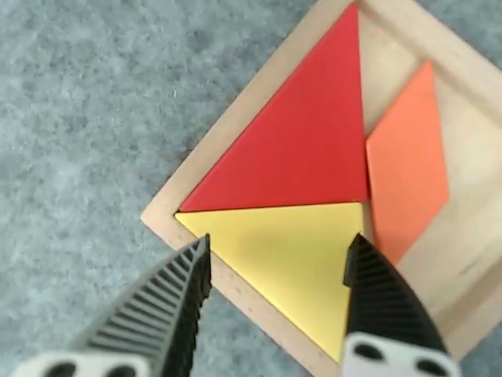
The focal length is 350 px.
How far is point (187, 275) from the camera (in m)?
0.100
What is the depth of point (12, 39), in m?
0.145
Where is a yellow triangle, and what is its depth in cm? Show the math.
Position in the image: (288, 250)
Endpoints: (256, 288), (331, 204)
Apparent size = sqrt((331 - 256)^2 + (288 - 204)^2) = 113 px
Real size: about 4.1 cm
Depth = focal length * real size / apparent size = 350 * 4.1 / 113 = 12.7 cm
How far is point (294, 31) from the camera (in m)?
0.123
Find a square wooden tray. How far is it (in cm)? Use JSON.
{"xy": [452, 267], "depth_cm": 13.0}
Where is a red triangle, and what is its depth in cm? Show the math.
Position in the image: (299, 155)
Endpoints: (266, 105), (367, 190)
Apparent size = sqrt((367 - 266)^2 + (190 - 105)^2) = 132 px
Real size: about 4.6 cm
Depth = focal length * real size / apparent size = 350 * 4.6 / 132 = 12.2 cm
